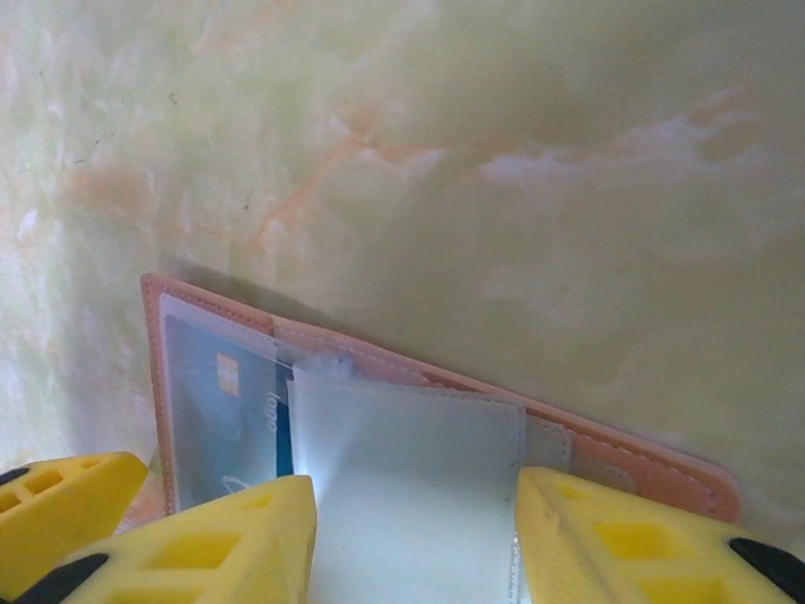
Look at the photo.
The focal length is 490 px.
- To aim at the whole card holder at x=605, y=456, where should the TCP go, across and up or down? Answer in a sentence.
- 0.034 m right and 0.011 m up should do it.
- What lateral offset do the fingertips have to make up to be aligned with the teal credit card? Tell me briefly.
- Approximately 0.051 m left.
